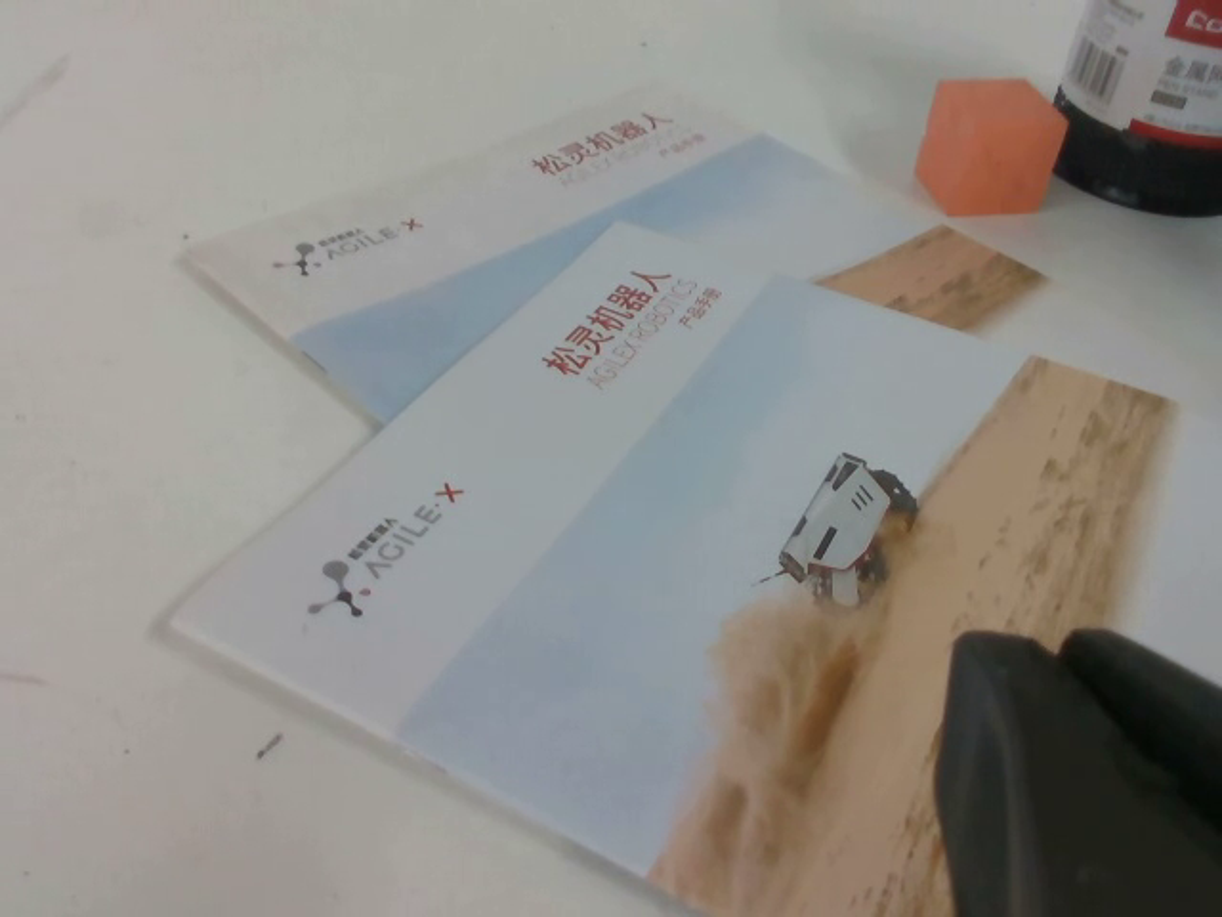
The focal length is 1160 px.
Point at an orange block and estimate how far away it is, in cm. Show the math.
Location: (995, 134)
Edge pixels: (923, 147), (1060, 147)
Apparent size = 1060 − 923 = 137 px
Actual size ≈ 4.8 cm
Depth = focal length × actual size / apparent size = 1160 × 4.8 / 137 = 40.6 cm
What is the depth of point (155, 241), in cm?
37.8
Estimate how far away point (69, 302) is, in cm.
35.4
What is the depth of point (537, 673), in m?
0.256
